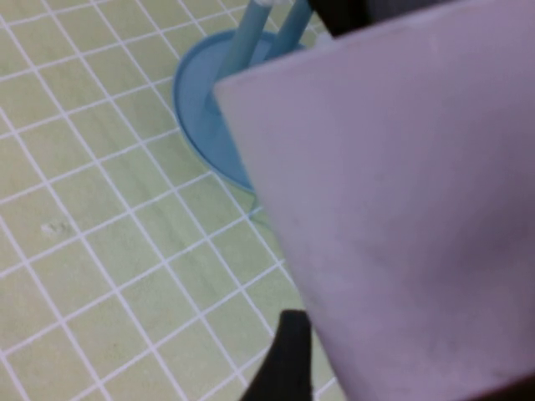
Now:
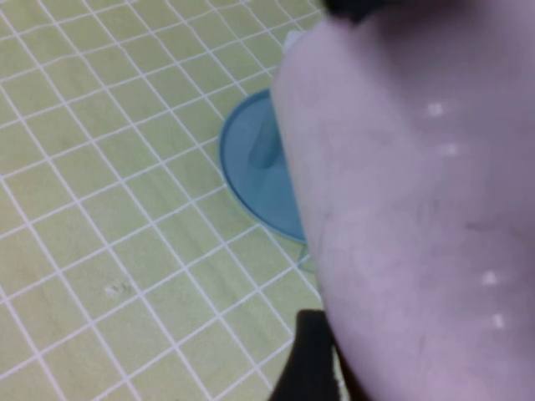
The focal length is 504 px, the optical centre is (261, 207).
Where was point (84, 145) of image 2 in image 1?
[24, 73]
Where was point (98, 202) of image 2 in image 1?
[37, 135]
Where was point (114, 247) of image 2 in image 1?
[53, 184]
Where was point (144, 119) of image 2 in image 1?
[92, 50]
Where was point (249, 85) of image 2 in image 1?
[209, 25]
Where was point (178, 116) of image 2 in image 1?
[130, 50]
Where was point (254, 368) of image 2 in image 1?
[198, 315]
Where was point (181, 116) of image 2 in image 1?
[133, 51]
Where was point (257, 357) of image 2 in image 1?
[201, 305]
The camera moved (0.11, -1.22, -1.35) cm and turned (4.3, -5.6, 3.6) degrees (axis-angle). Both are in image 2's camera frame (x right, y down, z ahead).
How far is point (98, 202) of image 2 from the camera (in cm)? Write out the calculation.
Match in image 1: (37, 135)
Lens distortion: small
With the camera's turn undone = (37, 135) rotated by (-4.3, 5.6, -3.6) degrees = (92, 187)
Parallax in y = 187 − 202 = -15 px
Pixels from centre = 187 − 207 = -20 px
Depth = (focal length × move down − pixels from centre × move ahead) / parallax = (504 × (-1.22) − (-20) × (-1.35)) / (-15) = (-614.88 − 27) / (-15) = -641.88 / (-15) = 42.8 cm
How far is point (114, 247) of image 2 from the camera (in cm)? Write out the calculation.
Match in image 1: (53, 184)
Lens distortion: small
With the camera's turn undone = (53, 184) rotated by (-4.3, 5.6, -3.6) degrees = (109, 233)
Parallax in y = 233 − 247 = -14 px
Pixels from centre = 233 − 207 = 26 px
Depth = (focal length × move down − pixels from centre × move ahead) / parallax = (504 × (-1.22) − 26 × (-1.35)) / (-14) = (-614.88 − (-35.1)) / (-14) = -579.78 / (-14) = 41.4 cm
